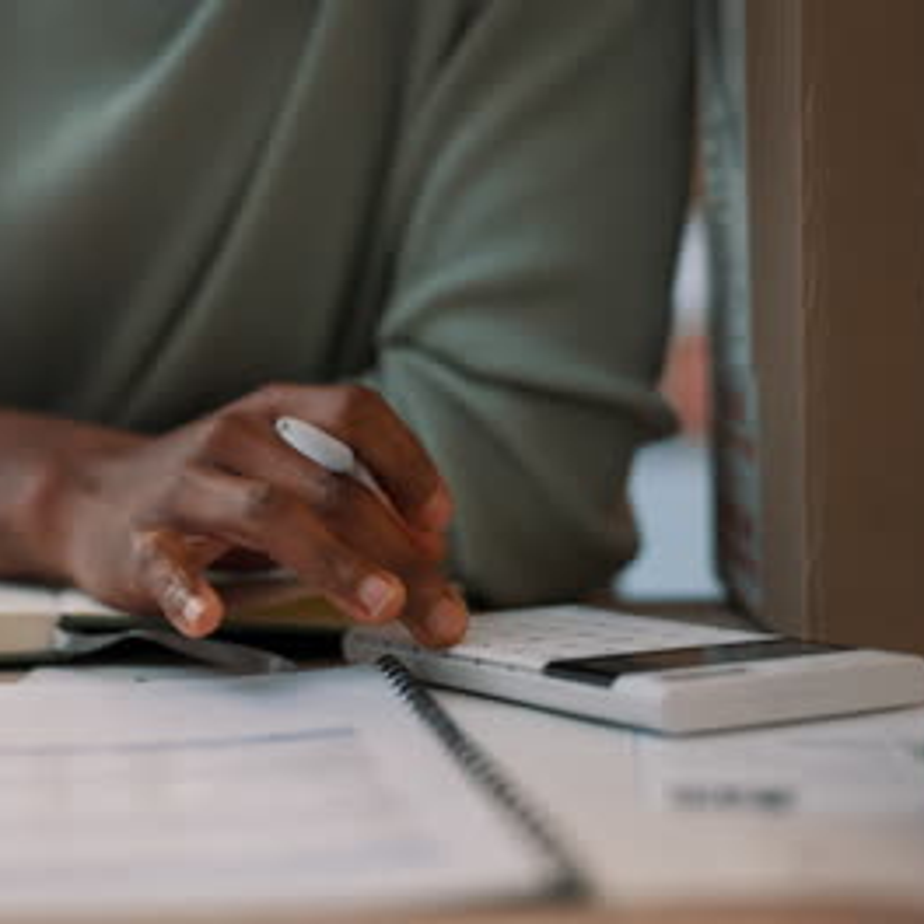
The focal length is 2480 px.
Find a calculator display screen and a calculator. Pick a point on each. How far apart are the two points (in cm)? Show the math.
Calculator display screen: pixel (684, 659), depth ≈ 77.4 cm
Calculator: pixel (652, 670), depth ≈ 75.6 cm
Difference across the image ≈ 1.3 cm
Depth difference = 77.4 - 75.6 = 1.8 cm
Distance = √(difference across the image² + depth difference²) = √(1.3² + 1.8²) = 2.2 cm
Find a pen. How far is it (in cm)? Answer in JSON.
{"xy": [327, 453], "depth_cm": 83.2}
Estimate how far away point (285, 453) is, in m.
0.848
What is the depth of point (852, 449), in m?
0.891
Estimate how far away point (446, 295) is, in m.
1.013
